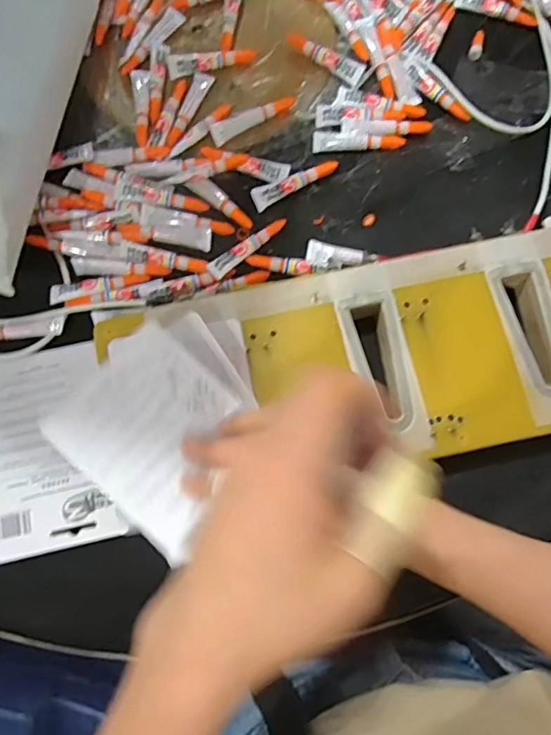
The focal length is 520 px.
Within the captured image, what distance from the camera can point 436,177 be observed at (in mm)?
493

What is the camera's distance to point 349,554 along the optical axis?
18.4cm

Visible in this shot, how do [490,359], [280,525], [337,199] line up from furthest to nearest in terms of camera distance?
[337,199]
[490,359]
[280,525]

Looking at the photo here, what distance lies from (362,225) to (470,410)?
199mm

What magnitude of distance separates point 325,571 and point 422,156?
43.5cm

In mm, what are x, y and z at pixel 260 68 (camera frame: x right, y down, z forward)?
(-15, -297, 512)

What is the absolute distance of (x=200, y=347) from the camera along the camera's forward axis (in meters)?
0.39

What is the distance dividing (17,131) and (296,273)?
26.4 centimetres

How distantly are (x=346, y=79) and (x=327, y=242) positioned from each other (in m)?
0.17

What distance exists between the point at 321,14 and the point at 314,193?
197mm

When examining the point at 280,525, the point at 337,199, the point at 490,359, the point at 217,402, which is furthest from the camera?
the point at 337,199

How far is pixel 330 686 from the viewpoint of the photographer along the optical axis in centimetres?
42.3

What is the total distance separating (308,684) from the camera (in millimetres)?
445

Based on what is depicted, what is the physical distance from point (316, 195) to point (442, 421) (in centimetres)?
24.1

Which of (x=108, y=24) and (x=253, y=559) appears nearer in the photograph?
(x=253, y=559)

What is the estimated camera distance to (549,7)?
0.53 m

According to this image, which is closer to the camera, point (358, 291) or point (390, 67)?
point (358, 291)

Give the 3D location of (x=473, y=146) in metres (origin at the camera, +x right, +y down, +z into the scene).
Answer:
(0.191, -0.213, 0.498)

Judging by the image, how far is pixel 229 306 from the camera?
42.8cm

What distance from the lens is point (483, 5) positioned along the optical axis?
0.53 metres

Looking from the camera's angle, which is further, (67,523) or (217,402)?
(67,523)

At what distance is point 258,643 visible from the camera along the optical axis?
181mm

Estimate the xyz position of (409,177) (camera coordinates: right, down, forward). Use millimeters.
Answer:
(128, -181, 493)
